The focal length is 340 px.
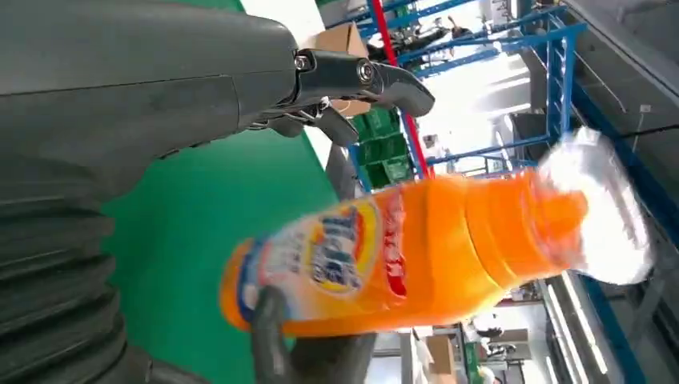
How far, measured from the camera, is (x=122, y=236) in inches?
14.11

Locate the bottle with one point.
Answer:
[416, 248]

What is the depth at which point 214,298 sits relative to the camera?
0.47 metres
